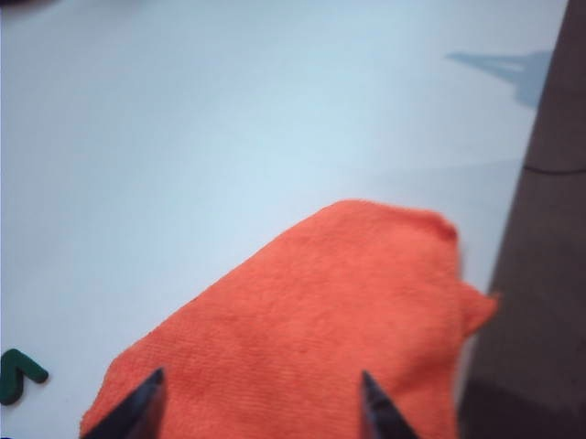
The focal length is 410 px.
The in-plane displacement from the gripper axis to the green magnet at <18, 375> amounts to 0.120 metres left and 0.074 metres down.
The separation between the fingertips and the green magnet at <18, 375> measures 0.155 metres.
